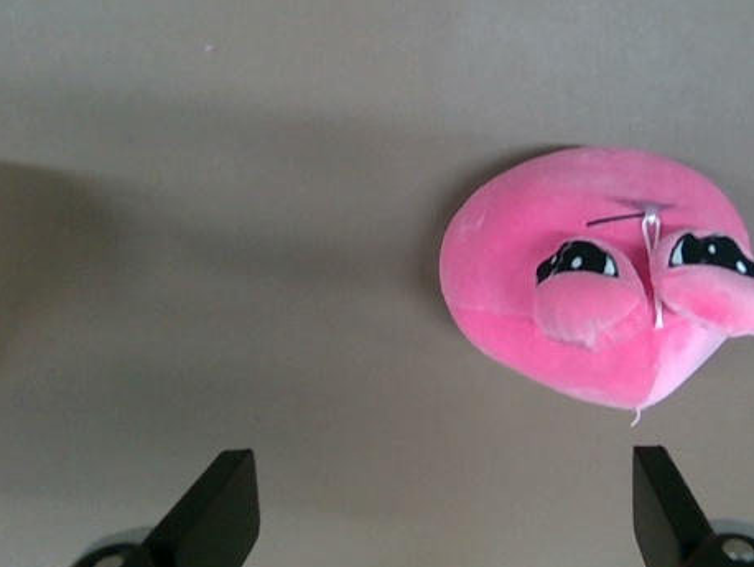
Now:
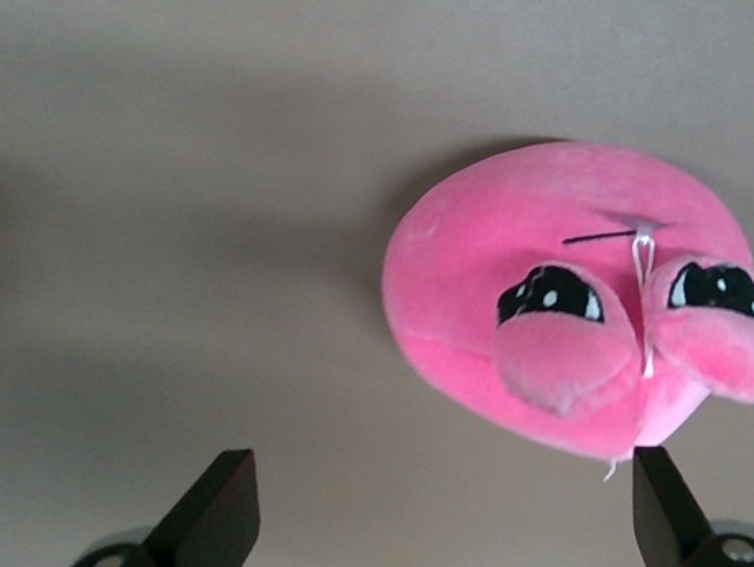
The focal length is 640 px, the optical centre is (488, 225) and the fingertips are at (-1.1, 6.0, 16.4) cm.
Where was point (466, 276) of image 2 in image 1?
[509, 255]
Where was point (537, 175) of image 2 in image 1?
[563, 173]
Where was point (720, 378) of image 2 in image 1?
[710, 317]
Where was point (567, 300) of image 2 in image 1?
[589, 263]
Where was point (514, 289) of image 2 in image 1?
[548, 259]
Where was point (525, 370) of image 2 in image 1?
[559, 313]
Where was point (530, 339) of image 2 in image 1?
[562, 291]
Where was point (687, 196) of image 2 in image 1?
[688, 186]
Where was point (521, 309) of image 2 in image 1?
[554, 271]
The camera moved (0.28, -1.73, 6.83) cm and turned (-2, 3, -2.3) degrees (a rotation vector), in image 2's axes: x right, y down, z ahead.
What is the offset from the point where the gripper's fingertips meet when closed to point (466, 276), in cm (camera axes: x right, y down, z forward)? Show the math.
In image 1: (509, 255)
Lens distortion: small
Corrected for the turn = (509, 255) rotated by (2, -3, 2.3) degrees = (475, 233)
Parallax in y = 233 − 276 = -43 px
Pixels from centre = 233 − 225 = 8 px
Depth = (focal length × move down − pixels from centre × move ahead) / parallax = (640 × (-1.73) − 8 × 6.83) / (-43) = (-1107.2 − 54.64) / (-43) = -1161.84 / (-43) = 27.0 cm
Right of the camera = (x − centre x) × depth / focal length = (466 − 488) × 27.0 / 640 = -0.9 cm
Down from the camera = (y − centre y) × depth / focal length = (276 − 225) × 27.0 / 640 = 2.2 cm
Offset = (right, down, depth) − fingertips = (-0.9, 2.2, 27.0) − (-1.1, 6.0, 16.4) = (0.2, -3.8, 10.6) cm
Between the fingers? no
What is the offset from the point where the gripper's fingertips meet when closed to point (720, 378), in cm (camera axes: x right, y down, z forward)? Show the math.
In image 1: (710, 317)
Lens distortion: small
Corrected for the turn = (710, 317) rotated by (2, -3, 2.3) degrees = (669, 301)
Parallax in y = 301 − 378 = -77 px
Pixels from centre = 301 − 225 = 76 px
Depth = (focal length × move down − pixels from centre × move ahead) / parallax = (640 × (-1.73) − 76 × 6.83) / (-77) = (-1107.2 − 519.08) / (-77) = -1626.28 / (-77) = 21.1 cm
Right of the camera = (x − centre x) × depth / focal length = (720 − 488) × 21.1 / 640 = 7.6 cm
Down from the camera = (y − centre y) × depth / focal length = (378 − 225) × 21.1 / 640 = 5.0 cm
Offset = (right, down, depth) − fingertips = (7.6, 5.0, 21.1) − (-1.1, 6.0, 16.4) = (8.7, -1.0, 4.7) cm
Between the fingers? no
